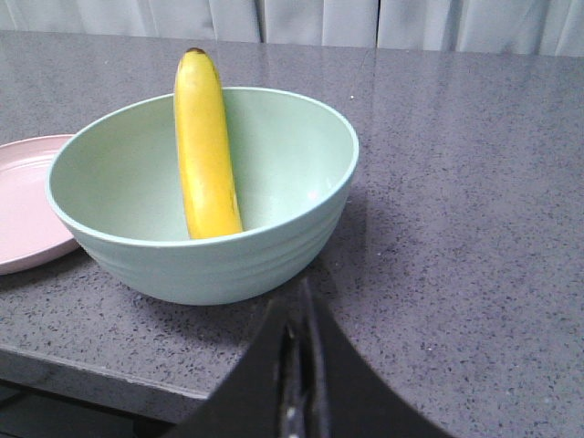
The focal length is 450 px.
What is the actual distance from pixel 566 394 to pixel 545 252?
122 millimetres

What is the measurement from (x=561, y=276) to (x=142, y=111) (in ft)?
1.105

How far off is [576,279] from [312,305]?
0.293m

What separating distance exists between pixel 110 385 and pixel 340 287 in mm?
162

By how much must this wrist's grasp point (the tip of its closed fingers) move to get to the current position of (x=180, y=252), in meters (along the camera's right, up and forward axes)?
(-0.057, 0.010, 0.107)

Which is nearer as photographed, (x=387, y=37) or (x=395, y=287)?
(x=395, y=287)

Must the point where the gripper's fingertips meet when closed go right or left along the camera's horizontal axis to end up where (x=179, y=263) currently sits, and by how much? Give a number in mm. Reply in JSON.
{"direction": "left", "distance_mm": 59}

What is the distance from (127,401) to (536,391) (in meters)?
0.243

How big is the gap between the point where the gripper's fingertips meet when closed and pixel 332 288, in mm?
210

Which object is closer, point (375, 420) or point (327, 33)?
point (375, 420)

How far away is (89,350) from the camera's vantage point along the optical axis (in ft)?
0.950

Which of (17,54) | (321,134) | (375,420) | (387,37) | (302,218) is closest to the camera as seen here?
(375,420)

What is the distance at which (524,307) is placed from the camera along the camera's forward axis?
0.993ft

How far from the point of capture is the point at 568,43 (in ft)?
2.180

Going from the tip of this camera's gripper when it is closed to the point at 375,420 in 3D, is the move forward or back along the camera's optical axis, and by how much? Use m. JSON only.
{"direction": "back", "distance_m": 0.052}

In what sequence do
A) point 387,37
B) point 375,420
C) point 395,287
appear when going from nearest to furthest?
1. point 375,420
2. point 395,287
3. point 387,37

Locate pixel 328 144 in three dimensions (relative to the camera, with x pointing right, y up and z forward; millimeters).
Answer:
(30, 48, 340)

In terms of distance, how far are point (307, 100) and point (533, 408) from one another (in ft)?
0.818

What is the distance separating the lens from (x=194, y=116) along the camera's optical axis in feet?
1.117

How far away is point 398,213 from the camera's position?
0.389m

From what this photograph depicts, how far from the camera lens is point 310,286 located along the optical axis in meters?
0.324

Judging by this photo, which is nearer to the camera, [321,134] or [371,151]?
[321,134]

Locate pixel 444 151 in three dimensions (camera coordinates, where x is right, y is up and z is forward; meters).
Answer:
(0.162, 0.060, 0.470)

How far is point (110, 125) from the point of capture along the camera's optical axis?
342 millimetres

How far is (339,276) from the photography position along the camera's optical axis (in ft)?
1.090

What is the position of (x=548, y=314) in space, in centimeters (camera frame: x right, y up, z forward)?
(17.0, -6.9, 29.8)

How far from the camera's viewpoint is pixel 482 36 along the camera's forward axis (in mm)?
690
